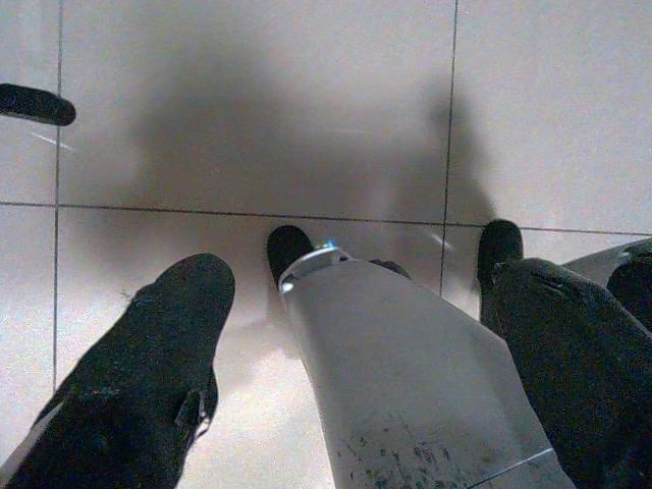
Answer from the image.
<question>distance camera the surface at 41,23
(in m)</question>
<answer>0.516 metres</answer>
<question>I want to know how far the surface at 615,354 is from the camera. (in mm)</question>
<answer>65 millimetres</answer>
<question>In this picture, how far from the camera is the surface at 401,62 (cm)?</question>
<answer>59.2 centimetres</answer>
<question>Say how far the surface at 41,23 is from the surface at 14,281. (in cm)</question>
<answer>32.8 centimetres</answer>
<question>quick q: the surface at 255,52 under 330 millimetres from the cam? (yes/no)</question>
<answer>no</answer>
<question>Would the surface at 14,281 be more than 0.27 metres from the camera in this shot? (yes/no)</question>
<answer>yes</answer>
